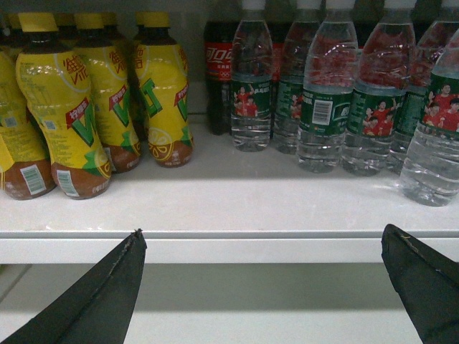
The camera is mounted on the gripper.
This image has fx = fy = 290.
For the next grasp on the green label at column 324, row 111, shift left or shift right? right
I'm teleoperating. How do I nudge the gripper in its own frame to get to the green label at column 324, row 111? 0.107 metres right, 0.042 metres down and 0.287 metres forward
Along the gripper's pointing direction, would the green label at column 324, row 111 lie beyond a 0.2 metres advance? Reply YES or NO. YES
